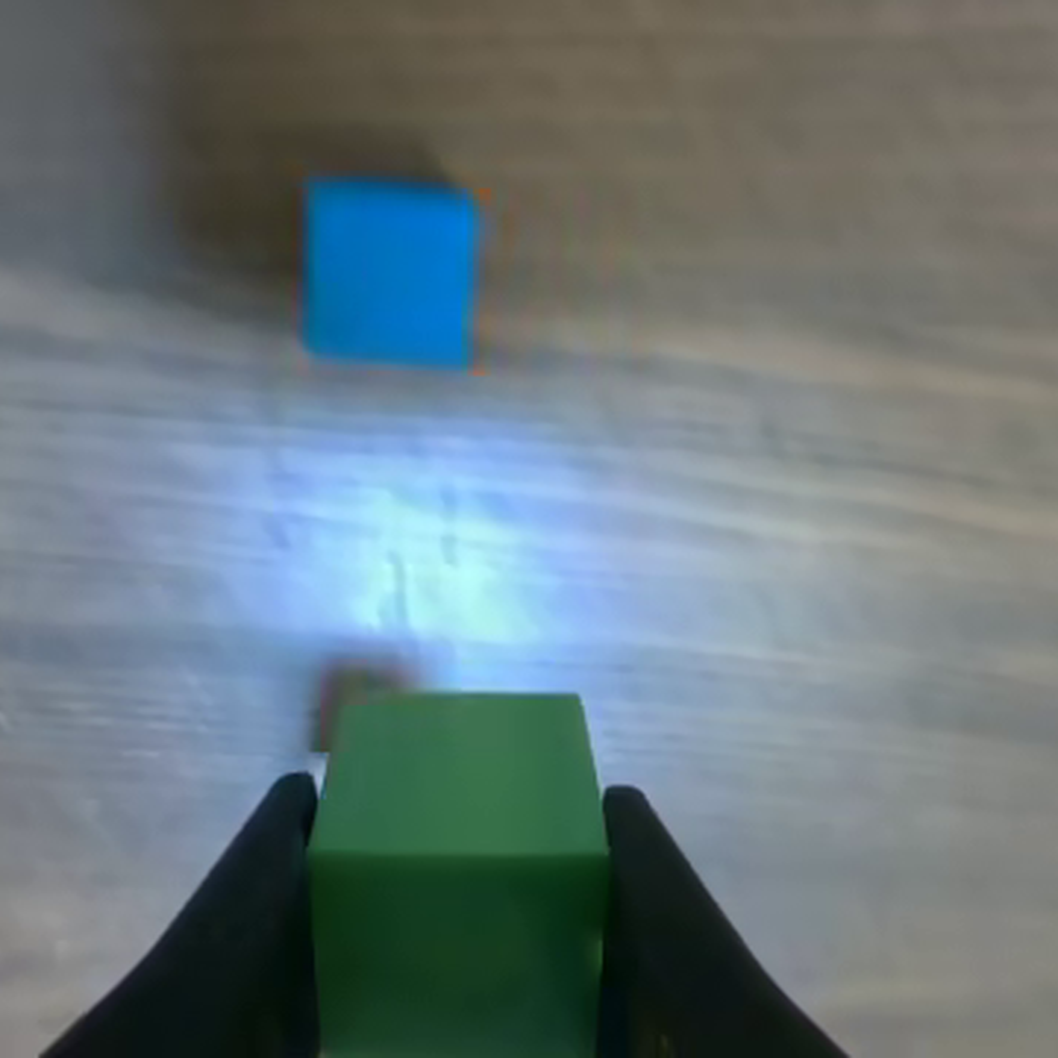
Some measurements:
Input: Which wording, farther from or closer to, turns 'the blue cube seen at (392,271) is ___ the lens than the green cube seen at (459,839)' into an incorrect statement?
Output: Closer to.
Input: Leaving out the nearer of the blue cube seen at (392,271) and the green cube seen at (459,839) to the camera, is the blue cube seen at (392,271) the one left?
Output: Yes.
